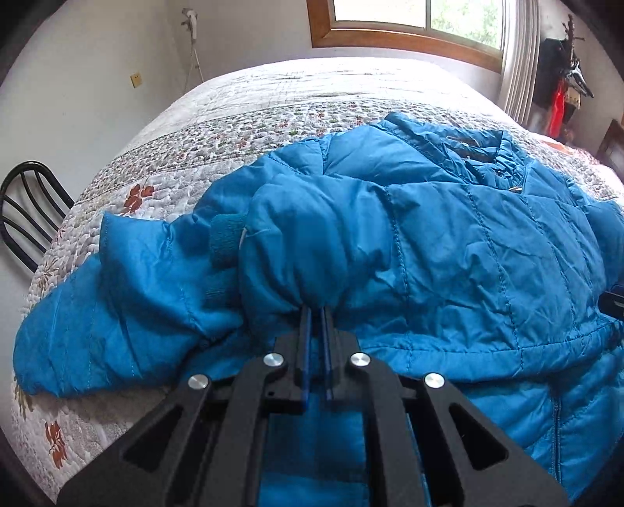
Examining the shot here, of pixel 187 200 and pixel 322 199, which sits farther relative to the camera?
pixel 187 200

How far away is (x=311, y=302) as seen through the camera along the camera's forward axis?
115 millimetres

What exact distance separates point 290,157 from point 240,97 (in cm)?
40.0

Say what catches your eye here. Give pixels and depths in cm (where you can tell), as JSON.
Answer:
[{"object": "quilted bed", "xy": [312, 101], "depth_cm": 34.9}, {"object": "chair", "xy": [27, 211]}]

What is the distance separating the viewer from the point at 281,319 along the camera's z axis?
0.112 meters

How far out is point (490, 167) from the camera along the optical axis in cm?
18.6

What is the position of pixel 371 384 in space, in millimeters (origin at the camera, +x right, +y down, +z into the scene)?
(18, 39, 64)

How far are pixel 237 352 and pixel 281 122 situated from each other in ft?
0.996

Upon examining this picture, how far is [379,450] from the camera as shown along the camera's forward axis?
0.134 feet

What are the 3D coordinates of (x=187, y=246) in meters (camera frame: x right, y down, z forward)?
(-0.089, -0.007, 0.152)

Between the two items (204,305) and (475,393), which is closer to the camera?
(475,393)

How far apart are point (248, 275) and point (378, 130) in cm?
19.6

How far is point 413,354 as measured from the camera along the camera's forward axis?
10.1cm

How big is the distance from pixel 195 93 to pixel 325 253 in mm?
879

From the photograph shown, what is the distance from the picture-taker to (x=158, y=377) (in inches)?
4.15

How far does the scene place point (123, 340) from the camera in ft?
0.360

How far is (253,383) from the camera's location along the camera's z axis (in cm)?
6.4

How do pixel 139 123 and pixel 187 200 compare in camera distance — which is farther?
pixel 139 123
